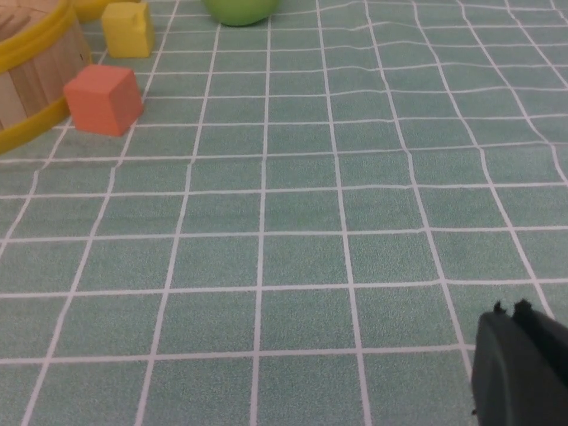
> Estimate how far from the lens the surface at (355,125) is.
Close to 0.367 metres.
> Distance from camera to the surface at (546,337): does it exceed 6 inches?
No
